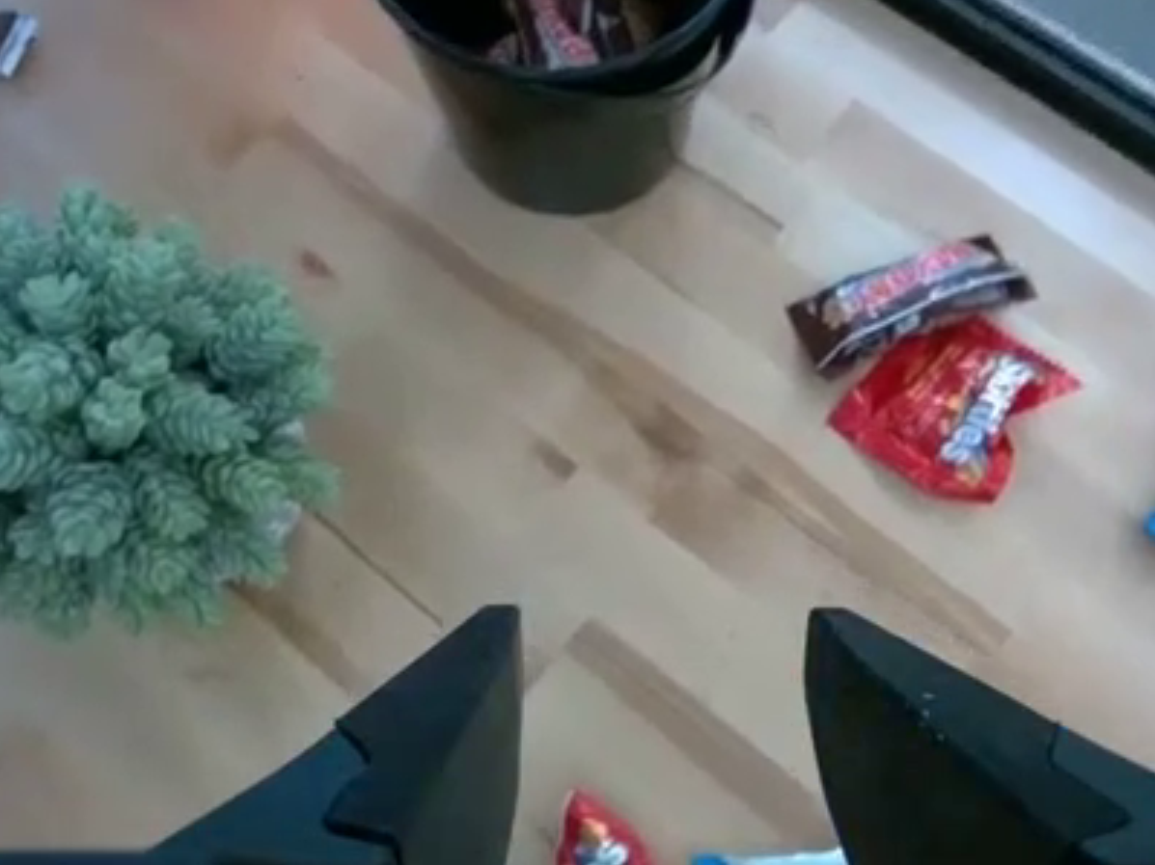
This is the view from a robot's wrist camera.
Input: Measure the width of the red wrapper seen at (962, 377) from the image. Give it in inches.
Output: 2.5 in
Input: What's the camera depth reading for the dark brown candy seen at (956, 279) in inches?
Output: 15.2 in
